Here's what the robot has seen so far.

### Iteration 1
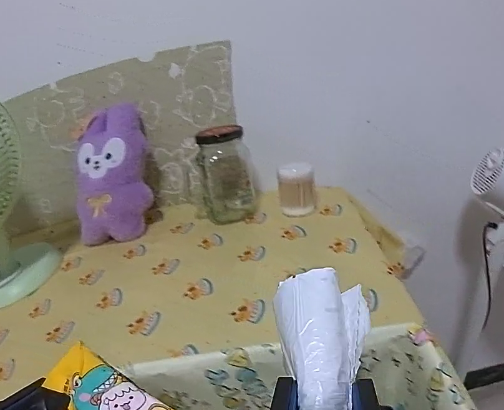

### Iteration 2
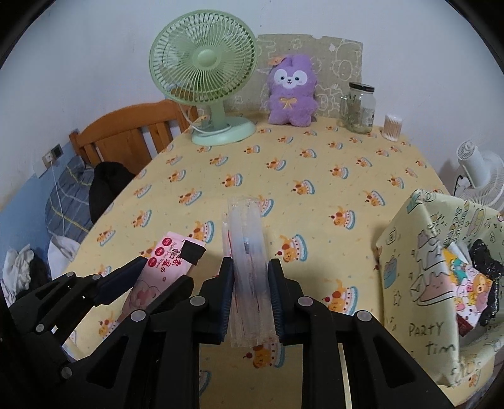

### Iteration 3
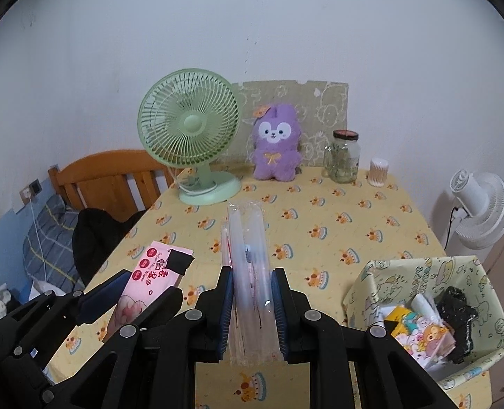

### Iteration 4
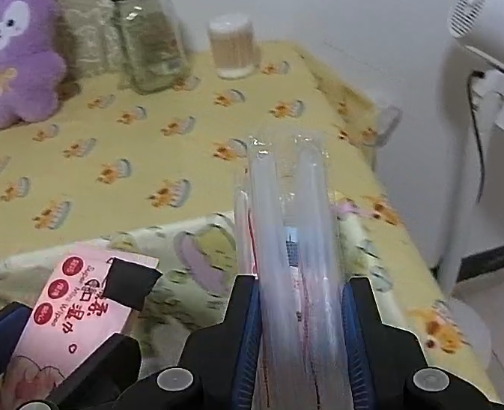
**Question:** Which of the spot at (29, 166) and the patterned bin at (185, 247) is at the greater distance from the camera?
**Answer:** The spot at (29, 166) sits farther back.

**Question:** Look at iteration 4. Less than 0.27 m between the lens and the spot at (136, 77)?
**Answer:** No.

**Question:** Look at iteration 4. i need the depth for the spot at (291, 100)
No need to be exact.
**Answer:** Its depth is about 0.49 m.

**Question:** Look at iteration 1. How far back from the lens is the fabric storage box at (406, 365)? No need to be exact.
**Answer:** It's roughly 0.19 m from the lens.

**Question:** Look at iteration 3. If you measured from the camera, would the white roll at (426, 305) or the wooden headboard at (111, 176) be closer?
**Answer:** Looks like the white roll.

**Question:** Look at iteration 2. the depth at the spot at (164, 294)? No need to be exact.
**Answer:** The depth is 0.10 m.

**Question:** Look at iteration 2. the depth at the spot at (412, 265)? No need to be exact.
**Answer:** 0.11 m.

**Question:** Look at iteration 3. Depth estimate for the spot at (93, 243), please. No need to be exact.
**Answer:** About 0.66 m.

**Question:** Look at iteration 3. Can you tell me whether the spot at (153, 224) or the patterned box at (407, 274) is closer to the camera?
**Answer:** Closer: the patterned box at (407, 274)

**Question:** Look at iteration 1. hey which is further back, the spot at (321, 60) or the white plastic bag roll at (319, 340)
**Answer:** The spot at (321, 60) lies farther out.

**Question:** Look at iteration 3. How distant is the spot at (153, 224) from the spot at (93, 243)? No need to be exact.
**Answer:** It's about 0.43 m.

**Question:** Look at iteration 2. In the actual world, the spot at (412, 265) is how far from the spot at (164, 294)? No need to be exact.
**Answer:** Close to 0.18 m.

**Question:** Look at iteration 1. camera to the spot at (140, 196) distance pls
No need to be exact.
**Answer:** The camera is 0.59 m from the spot at (140, 196).

